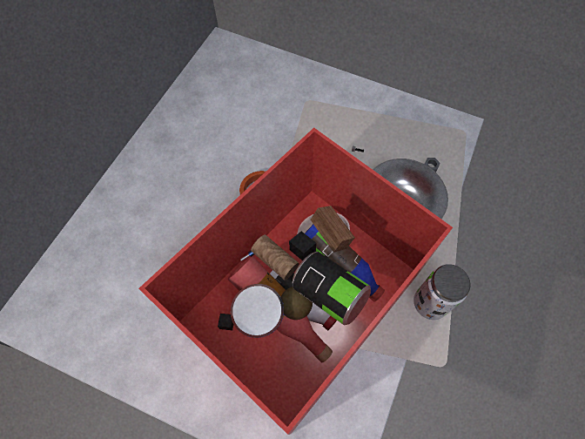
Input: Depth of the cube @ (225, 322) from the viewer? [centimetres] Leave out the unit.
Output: 84.0
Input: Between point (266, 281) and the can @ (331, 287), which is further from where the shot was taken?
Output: point (266, 281)
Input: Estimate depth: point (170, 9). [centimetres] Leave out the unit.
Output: 101.3
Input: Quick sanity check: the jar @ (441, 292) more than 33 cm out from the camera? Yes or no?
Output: yes
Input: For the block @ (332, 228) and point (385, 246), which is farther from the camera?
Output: point (385, 246)
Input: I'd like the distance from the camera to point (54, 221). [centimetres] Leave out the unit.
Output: 93.1
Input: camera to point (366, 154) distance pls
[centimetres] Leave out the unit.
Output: 103.4
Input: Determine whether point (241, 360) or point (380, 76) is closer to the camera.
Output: point (241, 360)
